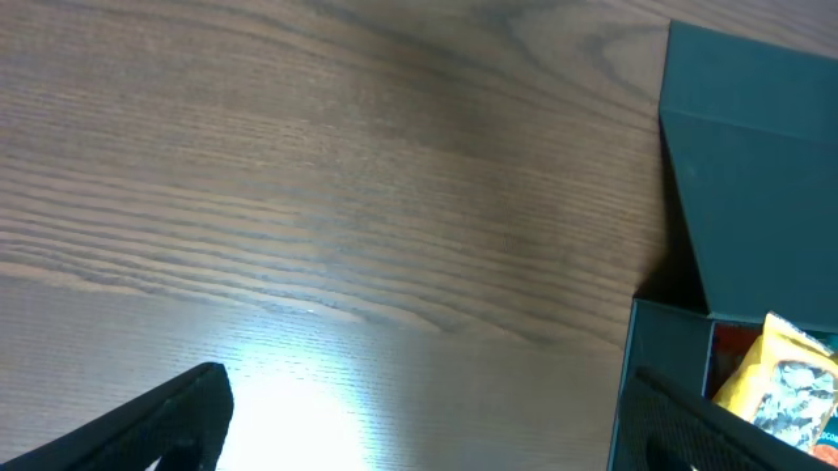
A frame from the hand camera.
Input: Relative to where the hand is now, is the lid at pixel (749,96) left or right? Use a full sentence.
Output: From the hand's current position, the lid at pixel (749,96) is to the right.
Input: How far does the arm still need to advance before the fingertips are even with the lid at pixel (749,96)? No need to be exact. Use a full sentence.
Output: Counting only the direction the gripper points, the lid at pixel (749,96) is ahead of the jaw tips by 13 in.
